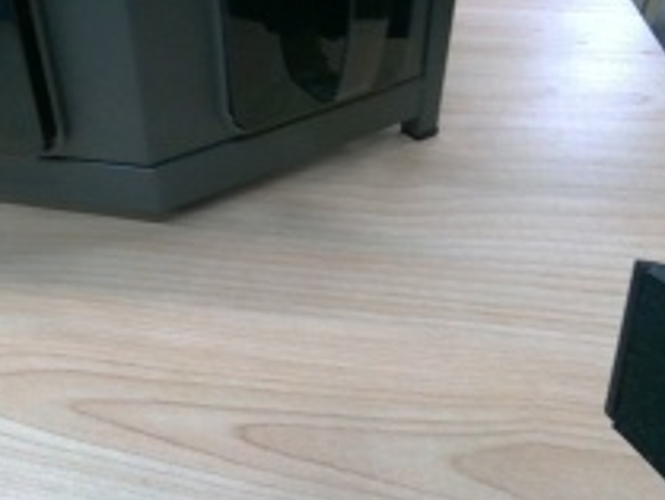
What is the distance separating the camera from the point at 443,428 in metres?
0.144

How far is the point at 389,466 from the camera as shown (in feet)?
0.446

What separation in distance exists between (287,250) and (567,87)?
139 millimetres

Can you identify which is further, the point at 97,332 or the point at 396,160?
the point at 396,160

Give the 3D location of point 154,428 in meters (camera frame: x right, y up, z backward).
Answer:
(-0.037, -0.037, -0.138)

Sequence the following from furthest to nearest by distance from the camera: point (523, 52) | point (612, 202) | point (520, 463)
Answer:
point (523, 52) > point (612, 202) > point (520, 463)

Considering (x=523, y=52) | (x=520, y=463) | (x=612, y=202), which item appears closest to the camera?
(x=520, y=463)

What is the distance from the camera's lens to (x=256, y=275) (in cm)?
17.7

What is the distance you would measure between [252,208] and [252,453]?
8.2 cm

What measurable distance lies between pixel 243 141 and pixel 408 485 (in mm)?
100

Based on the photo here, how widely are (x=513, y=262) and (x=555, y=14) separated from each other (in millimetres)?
183

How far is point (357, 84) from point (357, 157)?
0.154ft

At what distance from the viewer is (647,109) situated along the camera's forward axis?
254 mm

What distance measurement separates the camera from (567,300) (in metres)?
0.176

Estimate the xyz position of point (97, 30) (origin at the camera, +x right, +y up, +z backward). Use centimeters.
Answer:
(-5.4, 5.0, -15.2)

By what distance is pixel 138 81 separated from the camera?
6.25 inches

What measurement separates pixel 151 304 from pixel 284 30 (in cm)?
7.6

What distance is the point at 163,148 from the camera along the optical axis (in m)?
0.173

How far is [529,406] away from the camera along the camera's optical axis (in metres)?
0.150

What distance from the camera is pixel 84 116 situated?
16.7 centimetres

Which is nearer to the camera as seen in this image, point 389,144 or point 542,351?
point 542,351

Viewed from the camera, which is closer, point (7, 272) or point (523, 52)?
point (7, 272)

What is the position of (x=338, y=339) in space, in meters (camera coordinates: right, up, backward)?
(0.001, -0.020, -0.161)
